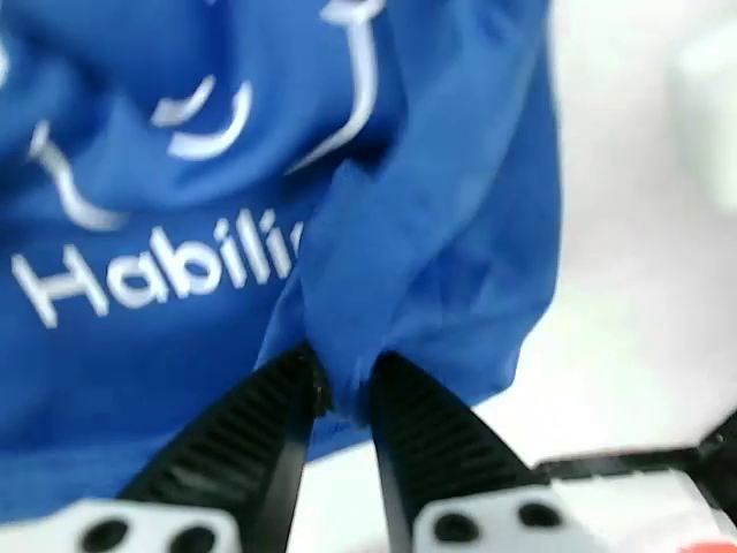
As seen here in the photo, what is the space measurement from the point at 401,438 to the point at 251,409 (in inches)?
1.16

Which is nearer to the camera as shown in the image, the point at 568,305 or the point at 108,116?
the point at 108,116

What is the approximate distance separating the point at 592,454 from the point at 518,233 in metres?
0.105

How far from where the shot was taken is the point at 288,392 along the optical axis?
109mm

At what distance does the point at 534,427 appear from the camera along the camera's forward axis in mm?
176

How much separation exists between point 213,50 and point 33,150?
0.039 metres

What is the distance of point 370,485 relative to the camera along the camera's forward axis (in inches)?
7.42

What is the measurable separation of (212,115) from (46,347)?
0.070 meters

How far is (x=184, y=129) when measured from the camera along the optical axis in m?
0.102

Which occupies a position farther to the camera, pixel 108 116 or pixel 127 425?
pixel 127 425

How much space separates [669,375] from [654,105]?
9.1 cm

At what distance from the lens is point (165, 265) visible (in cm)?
11.6

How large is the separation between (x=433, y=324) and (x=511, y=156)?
44 mm

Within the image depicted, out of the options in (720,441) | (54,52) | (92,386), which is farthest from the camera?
(720,441)

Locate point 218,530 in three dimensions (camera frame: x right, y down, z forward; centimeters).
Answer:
(-1.9, 3.5, 7.2)

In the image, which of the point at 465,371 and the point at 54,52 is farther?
the point at 465,371

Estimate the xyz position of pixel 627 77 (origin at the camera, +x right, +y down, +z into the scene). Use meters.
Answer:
(0.058, -0.041, 0.113)

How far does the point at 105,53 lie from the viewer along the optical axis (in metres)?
0.094

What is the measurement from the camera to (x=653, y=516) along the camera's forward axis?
0.176 metres

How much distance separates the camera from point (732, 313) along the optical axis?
6.03 inches

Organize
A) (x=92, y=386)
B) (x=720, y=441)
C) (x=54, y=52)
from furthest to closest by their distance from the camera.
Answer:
(x=720, y=441) → (x=92, y=386) → (x=54, y=52)

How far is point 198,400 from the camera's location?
13.8 centimetres

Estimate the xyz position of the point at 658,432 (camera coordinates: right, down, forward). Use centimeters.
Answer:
(10.4, 5.6, 18.1)
